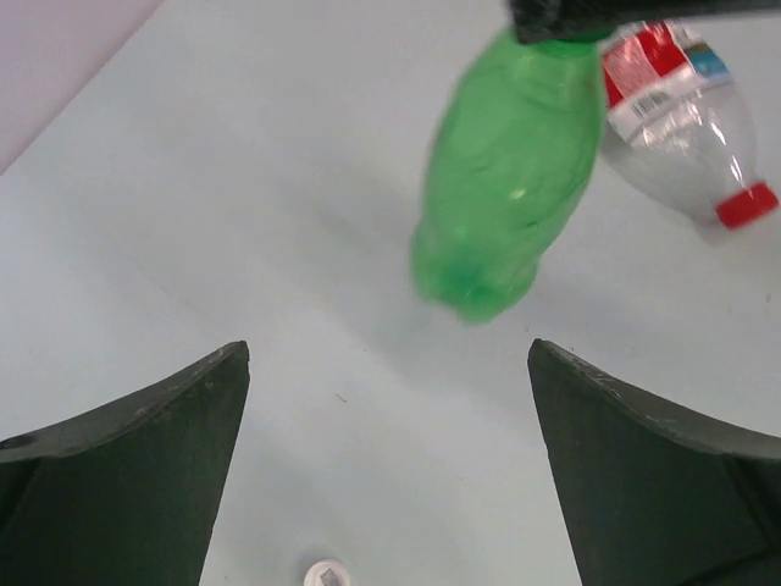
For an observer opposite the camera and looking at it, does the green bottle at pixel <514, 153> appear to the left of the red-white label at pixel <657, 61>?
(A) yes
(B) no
(B)
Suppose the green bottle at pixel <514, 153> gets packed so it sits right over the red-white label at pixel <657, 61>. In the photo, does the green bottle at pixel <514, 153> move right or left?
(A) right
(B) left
(A)
